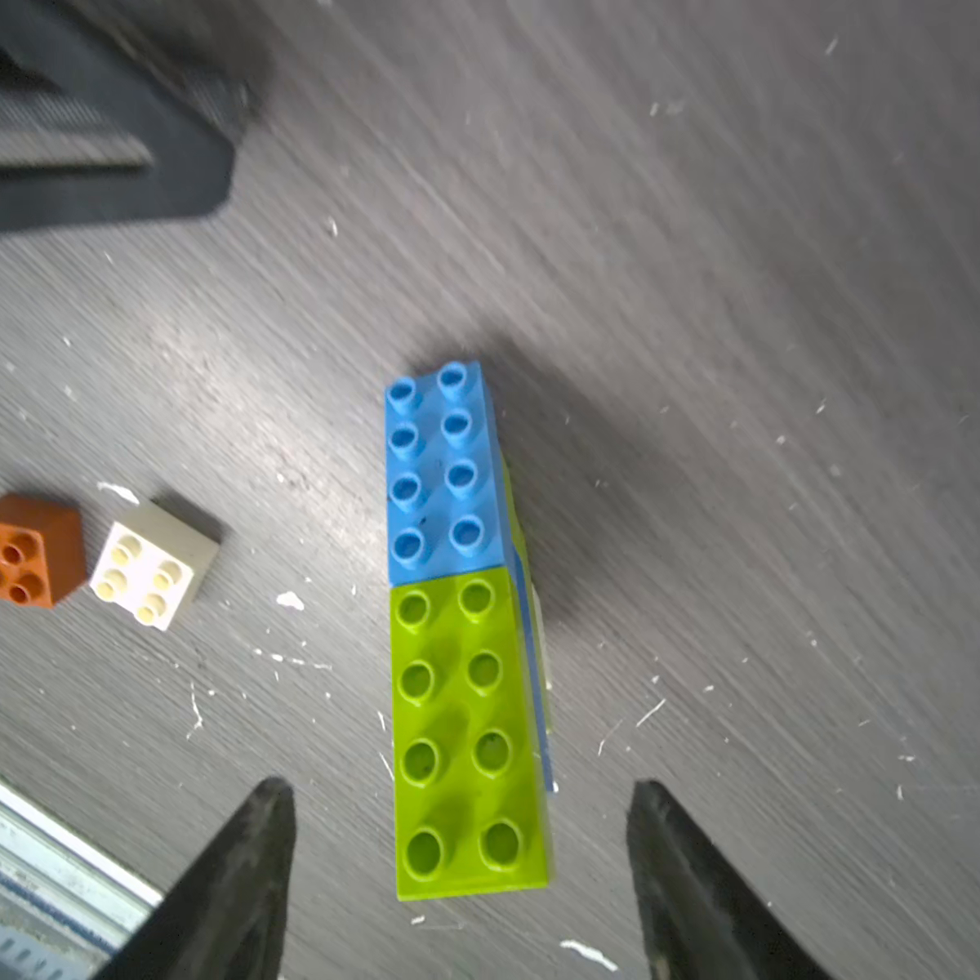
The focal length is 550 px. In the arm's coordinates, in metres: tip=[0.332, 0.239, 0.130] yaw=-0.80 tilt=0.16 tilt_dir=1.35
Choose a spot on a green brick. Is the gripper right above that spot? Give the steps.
Green brick: pixel (465, 737)
Where the gripper would land: (521, 717)
Error right in the picture ≈ -0.012 m
Error up in the picture ≈ -0.005 m
Picture right, in the arm's axes = (cos(yaw), sin(yaw)) = (cos(-0.80), sin(-0.80)) = (0.697, -0.717)
Picture up, in the arm's axes = (-sin(yaw), cos(yaw)) = (0.717, 0.697)
Move = error right * picture right + error up * picture up = -0.012 * (0.697, -0.717) + (-0.005) * (0.717, 0.697) = (-0.012, 0.005) m
Target = tip + move = (0.332, 0.239) + (-0.012, 0.005) = (0.320, 0.244) m
Length of the move = sqrt((-0.012)^2 + 0.005^2) = 0.013 m
Lined up (within 0.02 m)? 0.013 < 0.02, so yes
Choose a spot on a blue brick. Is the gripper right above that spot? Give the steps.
Blue brick: pixel (443, 468)
Where the gripper would land: (521, 717)
Error right in the picture ≈ -0.023 m
Error up in the picture ≈ 0.036 m
Picture right, in the arm's axes = (cos(yaw), sin(yaw)) = (cos(-0.80), sin(-0.80)) = (0.697, -0.717)
Picture up, in the arm's axes = (-sin(yaw), cos(yaw)) = (0.717, 0.697)
Move = error right * picture right + error up * picture up = -0.023 * (0.697, -0.717) + 0.036 * (0.717, 0.697) = (0.010, 0.042) m
Target = tip + move = (0.332, 0.239) + (0.010, 0.042) = (0.342, 0.281) m
Length of the move = sqrt(0.010^2 + 0.042^2) = 0.043 m
Lined up (within 0.02 m)? 0.043 >= 0.02, so no
